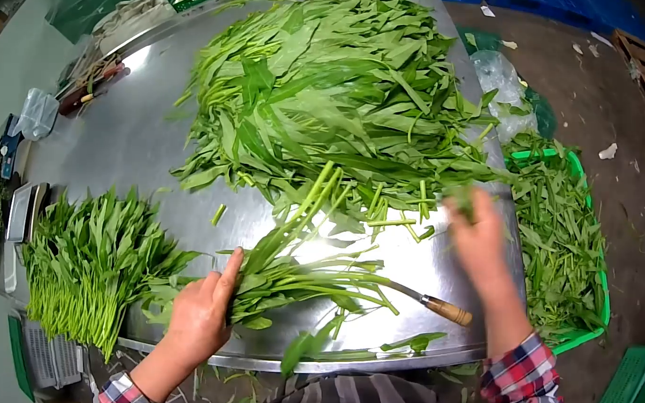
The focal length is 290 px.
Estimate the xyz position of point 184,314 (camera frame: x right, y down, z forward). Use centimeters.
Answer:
(-15.5, 12.3, 28.1)

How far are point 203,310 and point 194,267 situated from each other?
1.032ft

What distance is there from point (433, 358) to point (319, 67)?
0.516 meters

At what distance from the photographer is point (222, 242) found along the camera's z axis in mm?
554

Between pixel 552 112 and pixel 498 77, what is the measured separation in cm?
28.5

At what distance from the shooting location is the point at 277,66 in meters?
0.480

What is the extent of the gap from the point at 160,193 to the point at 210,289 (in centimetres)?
44.6

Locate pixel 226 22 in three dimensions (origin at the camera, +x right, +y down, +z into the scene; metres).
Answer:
(-0.318, -0.581, 0.777)

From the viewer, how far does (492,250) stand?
0.940 ft

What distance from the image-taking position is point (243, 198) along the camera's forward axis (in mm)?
575

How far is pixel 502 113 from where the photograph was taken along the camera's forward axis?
817 mm

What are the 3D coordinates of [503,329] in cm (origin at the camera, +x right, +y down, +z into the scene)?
(21.3, 15.0, 27.3)

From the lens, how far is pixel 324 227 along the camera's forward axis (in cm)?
50.7

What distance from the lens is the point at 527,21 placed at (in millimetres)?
1538

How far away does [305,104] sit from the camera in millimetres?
460

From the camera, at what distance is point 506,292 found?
275 millimetres
